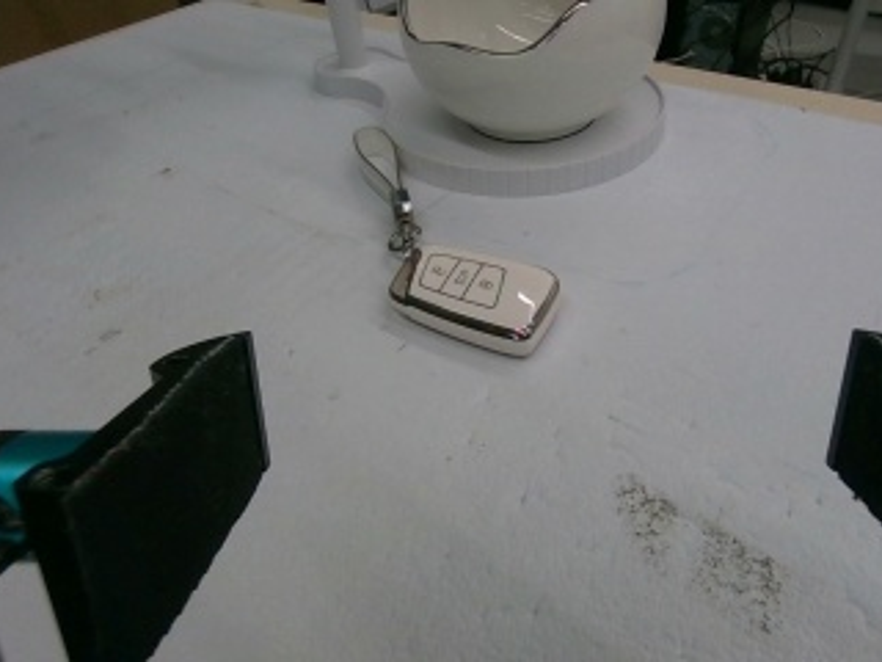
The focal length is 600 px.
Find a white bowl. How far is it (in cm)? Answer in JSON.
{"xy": [527, 64], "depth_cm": 26.3}
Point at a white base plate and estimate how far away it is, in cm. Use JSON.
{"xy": [464, 161], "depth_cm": 30.8}
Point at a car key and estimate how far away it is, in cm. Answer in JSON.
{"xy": [483, 296], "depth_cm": 22.5}
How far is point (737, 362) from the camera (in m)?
0.214
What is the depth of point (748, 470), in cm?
18.3
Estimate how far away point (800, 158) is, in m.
0.314
